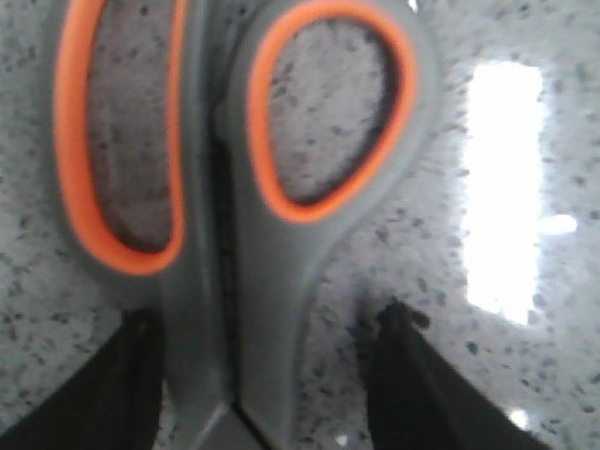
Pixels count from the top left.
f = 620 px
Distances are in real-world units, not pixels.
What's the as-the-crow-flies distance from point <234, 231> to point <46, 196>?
About 42 millimetres
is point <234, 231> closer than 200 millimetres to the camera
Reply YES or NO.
YES
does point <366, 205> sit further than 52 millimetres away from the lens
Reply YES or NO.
YES
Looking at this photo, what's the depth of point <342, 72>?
About 125 millimetres
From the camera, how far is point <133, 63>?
About 127 millimetres
